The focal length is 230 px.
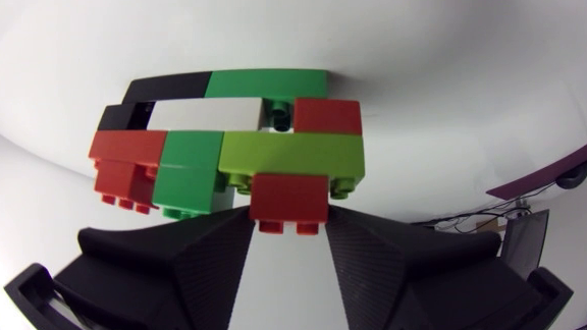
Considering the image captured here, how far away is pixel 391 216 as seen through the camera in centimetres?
51.0

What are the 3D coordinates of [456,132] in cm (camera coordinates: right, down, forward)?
(13.8, -2.4, 16.0)

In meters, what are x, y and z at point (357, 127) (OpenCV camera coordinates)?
(0.037, -0.021, 0.128)

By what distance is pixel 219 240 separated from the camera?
0.279 feet

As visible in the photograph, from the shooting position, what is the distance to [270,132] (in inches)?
5.09

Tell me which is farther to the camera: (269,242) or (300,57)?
(269,242)

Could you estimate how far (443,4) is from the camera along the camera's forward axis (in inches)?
2.58

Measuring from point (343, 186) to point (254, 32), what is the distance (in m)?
0.093

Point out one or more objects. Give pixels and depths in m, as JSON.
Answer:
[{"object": "red brick", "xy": [289, 195], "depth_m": 0.124}, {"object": "bricks", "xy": [227, 151], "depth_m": 0.128}]

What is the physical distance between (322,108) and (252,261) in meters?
0.596

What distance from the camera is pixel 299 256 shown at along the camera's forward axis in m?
0.692

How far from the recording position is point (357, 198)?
355mm

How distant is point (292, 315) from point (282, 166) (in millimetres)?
672

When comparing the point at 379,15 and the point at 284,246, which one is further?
the point at 284,246

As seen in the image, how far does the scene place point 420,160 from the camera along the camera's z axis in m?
0.213

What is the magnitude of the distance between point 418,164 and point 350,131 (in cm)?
14.2

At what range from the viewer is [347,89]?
0.422 ft

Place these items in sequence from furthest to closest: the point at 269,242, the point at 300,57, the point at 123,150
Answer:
1. the point at 269,242
2. the point at 123,150
3. the point at 300,57
